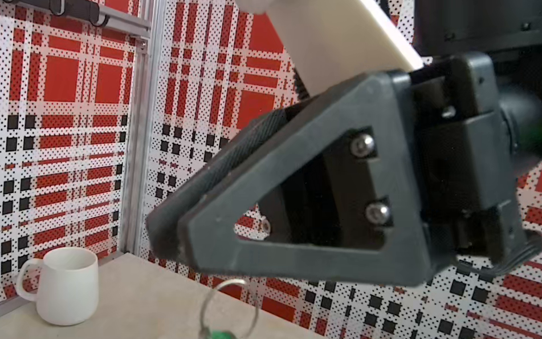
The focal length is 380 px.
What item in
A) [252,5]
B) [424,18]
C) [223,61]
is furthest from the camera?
[223,61]

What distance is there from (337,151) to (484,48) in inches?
4.06

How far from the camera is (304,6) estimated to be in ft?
0.53

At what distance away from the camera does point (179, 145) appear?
815mm

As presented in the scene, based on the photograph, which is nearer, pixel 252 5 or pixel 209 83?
pixel 252 5

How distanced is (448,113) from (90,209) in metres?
0.76

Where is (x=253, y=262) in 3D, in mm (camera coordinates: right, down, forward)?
(-6, 27, 121)

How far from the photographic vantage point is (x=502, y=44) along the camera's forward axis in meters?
0.19

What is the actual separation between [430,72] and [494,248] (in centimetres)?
5.8

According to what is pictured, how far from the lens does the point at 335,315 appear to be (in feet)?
2.49

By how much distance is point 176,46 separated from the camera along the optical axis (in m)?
0.79

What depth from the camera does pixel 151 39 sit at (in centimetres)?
78.2

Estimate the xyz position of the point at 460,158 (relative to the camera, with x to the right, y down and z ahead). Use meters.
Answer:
(0.057, -0.003, 0.134)

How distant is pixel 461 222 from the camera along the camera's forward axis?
14.3 centimetres

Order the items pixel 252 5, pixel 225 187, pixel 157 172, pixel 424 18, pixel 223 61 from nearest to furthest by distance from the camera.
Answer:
pixel 225 187
pixel 252 5
pixel 424 18
pixel 223 61
pixel 157 172

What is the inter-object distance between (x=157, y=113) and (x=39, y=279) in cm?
39.8

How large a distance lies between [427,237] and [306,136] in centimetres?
5.1

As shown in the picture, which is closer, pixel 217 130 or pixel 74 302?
pixel 74 302

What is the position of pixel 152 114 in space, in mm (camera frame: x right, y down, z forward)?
(-267, -114, 825)

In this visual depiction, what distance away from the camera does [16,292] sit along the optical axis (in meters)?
0.61

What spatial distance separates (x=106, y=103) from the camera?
733mm

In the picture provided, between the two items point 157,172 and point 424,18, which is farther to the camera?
point 157,172

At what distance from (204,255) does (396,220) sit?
6.4 cm
